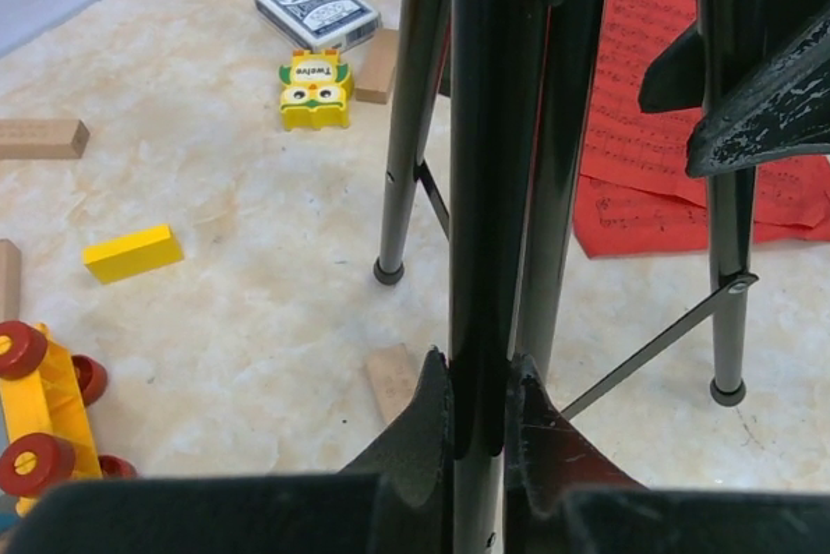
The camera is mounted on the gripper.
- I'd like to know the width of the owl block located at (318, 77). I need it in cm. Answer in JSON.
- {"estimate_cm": 5.1}
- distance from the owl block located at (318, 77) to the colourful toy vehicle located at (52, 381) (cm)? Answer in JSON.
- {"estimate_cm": 27.3}
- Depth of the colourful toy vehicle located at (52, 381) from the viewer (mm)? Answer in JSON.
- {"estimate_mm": 297}
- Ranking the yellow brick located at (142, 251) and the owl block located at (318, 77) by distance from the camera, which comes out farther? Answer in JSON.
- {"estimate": "owl block"}
